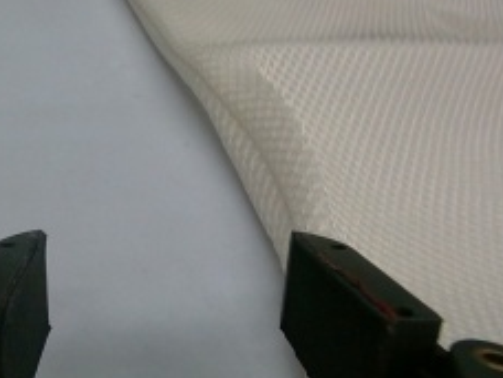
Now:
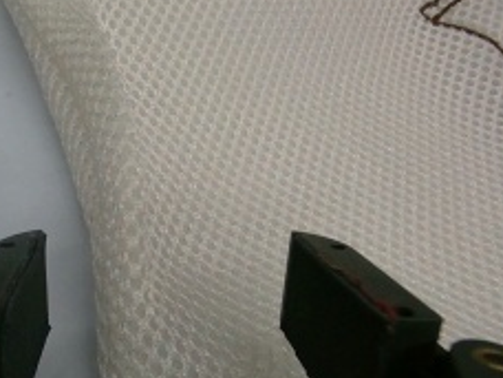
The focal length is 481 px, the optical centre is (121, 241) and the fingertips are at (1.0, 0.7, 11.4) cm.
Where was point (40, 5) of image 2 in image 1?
[221, 75]
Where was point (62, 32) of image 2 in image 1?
[243, 92]
